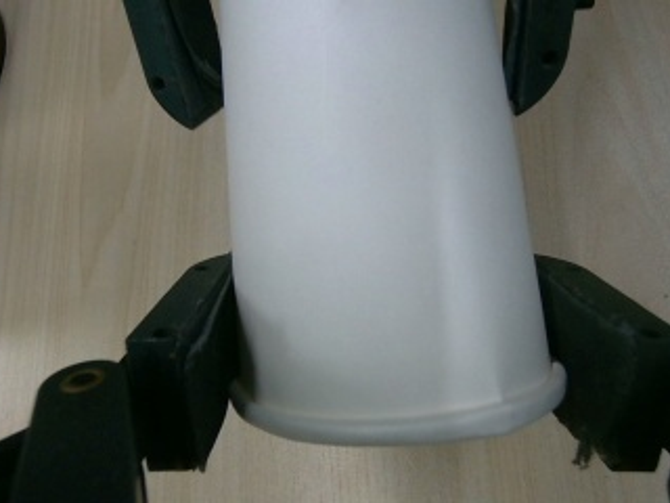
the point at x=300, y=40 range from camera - 7.0 centimeters
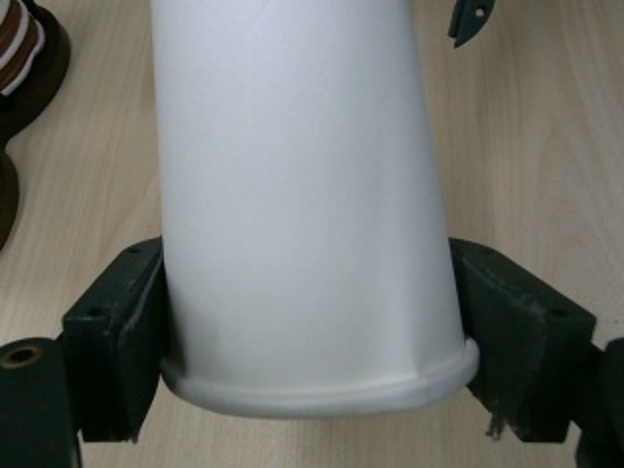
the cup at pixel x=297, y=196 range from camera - 6.9 centimeters
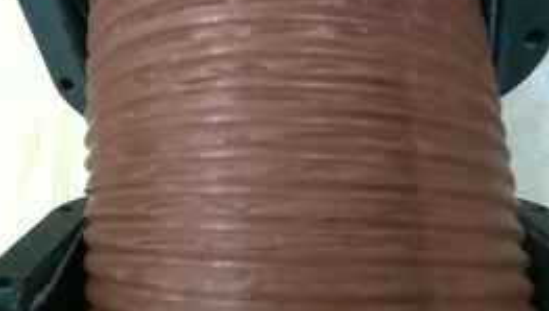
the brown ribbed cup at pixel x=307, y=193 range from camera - 5.2 centimeters
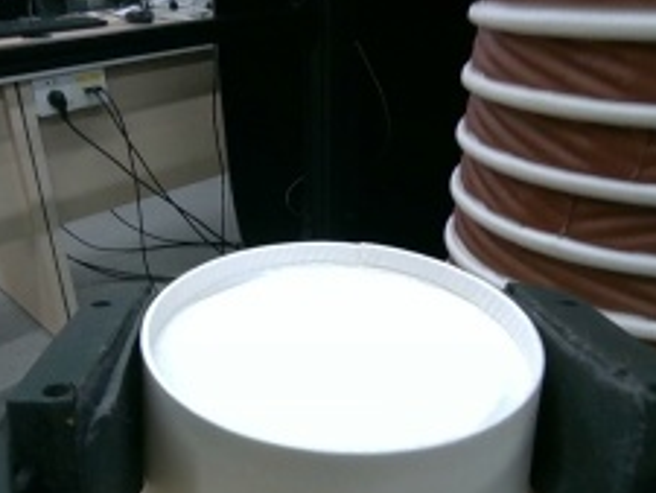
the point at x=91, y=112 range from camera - 142.9 centimeters
